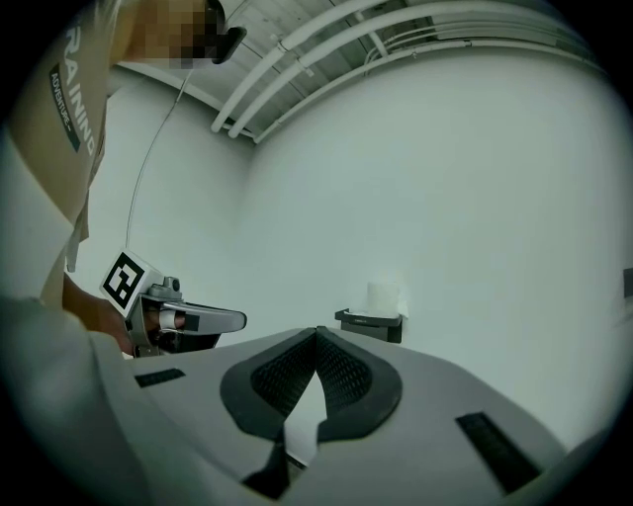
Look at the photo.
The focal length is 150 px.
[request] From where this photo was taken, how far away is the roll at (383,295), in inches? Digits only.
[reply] 14.6
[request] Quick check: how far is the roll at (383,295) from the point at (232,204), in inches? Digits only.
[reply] 52.0
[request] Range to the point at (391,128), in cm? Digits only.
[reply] 49.9
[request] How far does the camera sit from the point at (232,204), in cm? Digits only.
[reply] 116.8
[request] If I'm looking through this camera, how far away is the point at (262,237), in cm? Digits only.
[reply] 87.4
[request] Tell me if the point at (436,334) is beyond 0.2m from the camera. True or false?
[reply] true
